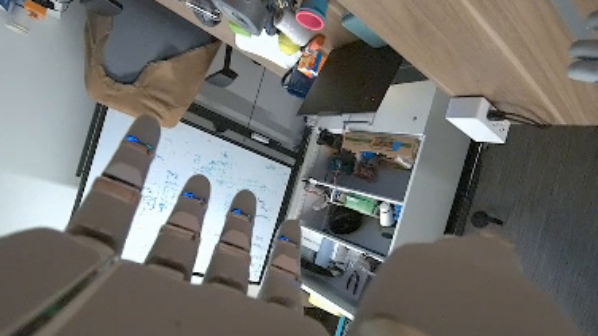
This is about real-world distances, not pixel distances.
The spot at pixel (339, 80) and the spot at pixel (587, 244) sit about 145 centimetres from each other.
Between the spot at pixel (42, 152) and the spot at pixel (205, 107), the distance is 86 centimetres.
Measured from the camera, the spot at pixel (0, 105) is 168 centimetres away.
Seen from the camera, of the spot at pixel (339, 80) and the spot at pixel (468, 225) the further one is the spot at pixel (468, 225).
